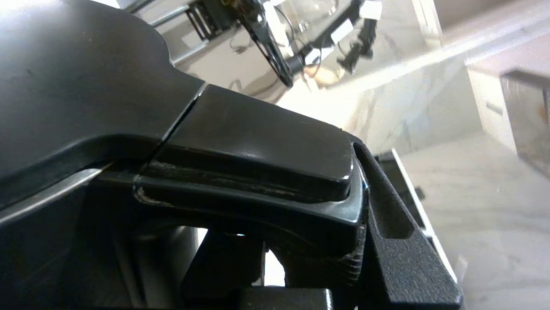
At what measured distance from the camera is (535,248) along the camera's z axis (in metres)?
0.74

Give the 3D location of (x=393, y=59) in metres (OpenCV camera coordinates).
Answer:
(0.694, -0.559, 1.740)

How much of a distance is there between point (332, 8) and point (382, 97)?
2.070 feet

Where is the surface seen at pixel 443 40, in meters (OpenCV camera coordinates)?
(0.844, -0.573, 1.480)

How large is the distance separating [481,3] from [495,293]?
1.60 m

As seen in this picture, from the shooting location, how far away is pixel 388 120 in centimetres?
142.2

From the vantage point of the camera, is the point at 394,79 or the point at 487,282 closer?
the point at 487,282

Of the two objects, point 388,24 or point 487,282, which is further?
point 388,24

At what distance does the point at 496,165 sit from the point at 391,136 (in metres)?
0.46

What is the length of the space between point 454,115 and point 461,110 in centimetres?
3.5

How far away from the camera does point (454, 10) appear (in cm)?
165.0

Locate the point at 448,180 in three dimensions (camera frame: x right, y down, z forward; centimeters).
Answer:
(67.1, 9.8, 114.8)

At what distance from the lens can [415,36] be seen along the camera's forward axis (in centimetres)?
168.2

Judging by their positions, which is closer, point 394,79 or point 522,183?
point 522,183

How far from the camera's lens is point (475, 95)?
4.235 feet

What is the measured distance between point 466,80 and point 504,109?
0.25m

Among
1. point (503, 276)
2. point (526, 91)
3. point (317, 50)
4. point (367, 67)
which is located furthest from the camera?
point (367, 67)

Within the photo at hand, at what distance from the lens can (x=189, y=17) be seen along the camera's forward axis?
109.7 cm

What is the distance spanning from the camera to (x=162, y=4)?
4.759 feet

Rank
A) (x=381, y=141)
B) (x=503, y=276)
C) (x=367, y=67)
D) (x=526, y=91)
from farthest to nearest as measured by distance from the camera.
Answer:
(x=367, y=67), (x=381, y=141), (x=526, y=91), (x=503, y=276)

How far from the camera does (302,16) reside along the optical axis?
169.8 centimetres

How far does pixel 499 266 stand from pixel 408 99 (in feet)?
2.69

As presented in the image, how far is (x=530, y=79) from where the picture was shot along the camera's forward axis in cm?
92.5
